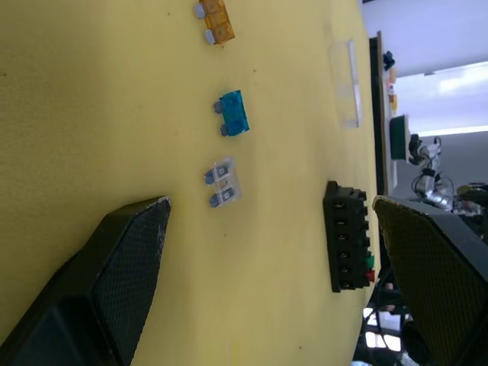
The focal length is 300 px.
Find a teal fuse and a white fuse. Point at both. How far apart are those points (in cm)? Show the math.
Teal fuse: at (231, 113), depth ≈ 12.9 cm
White fuse: at (222, 181), depth ≈ 12.2 cm
Gap in the image plane ≈ 2.9 cm
Depth gap = 12.9 - 12.2 = 0.7 cm
Total distance = √(gap in the image plane² + depth gap²) = √(2.9² + 0.7²) = 3.0 cm
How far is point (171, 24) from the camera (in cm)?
10.3
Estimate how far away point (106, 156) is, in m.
0.08
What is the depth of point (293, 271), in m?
0.18
